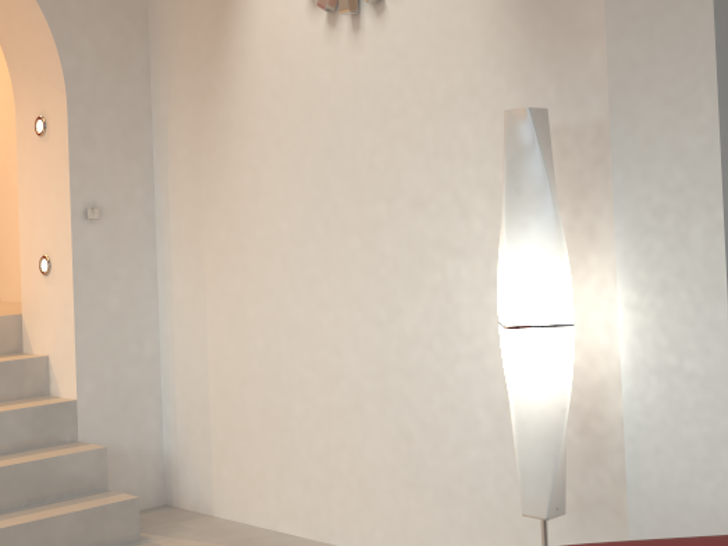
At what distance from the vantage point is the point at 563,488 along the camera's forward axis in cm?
423

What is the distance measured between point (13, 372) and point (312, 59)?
216 cm

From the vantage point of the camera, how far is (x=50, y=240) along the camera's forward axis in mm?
6122

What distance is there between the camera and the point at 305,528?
5.65 meters

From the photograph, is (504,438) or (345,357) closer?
(504,438)

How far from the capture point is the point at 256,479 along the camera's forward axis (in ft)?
19.3

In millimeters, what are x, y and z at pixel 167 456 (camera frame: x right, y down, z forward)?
(-1003, 930, 6371)

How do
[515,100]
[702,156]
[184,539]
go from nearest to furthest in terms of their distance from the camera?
1. [702,156]
2. [515,100]
3. [184,539]

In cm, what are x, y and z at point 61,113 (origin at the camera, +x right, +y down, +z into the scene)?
(-148, -78, 599)

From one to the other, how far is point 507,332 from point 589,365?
21.2 inches

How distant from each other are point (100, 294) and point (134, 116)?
921 mm

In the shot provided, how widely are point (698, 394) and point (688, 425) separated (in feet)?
0.35

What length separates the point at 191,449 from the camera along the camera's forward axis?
622cm

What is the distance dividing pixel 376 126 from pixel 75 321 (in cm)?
188

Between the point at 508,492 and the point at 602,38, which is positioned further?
the point at 508,492

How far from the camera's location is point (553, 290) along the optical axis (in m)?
4.10

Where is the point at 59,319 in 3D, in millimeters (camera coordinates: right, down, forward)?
(-1507, 229, 6106)

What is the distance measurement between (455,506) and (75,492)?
185cm

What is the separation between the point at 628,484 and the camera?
13.7ft

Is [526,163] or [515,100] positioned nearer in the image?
[526,163]

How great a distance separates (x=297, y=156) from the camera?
5.54m

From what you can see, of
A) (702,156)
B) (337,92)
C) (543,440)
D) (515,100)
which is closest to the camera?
(702,156)

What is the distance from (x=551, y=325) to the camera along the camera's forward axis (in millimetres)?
4098
